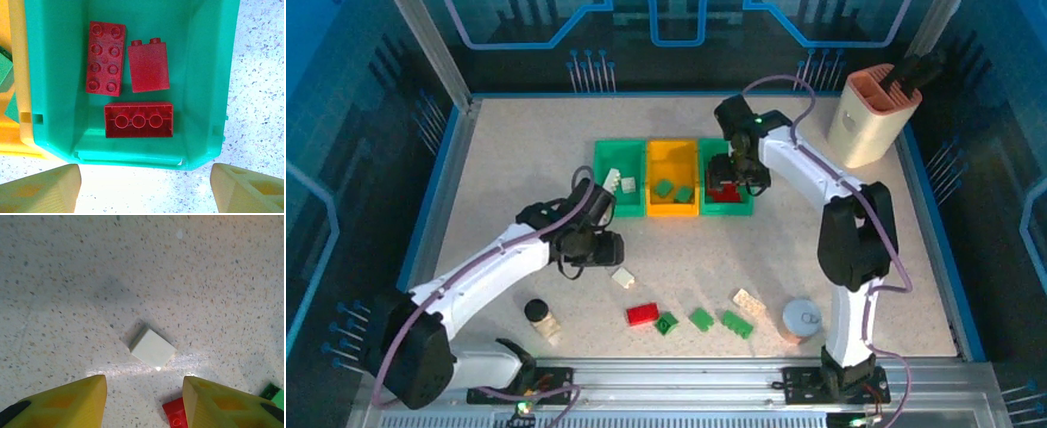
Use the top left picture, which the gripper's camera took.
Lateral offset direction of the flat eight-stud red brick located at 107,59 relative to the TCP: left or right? left
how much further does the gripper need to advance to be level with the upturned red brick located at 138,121 ~74 millimetres
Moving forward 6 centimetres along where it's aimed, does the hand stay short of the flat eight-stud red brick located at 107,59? yes
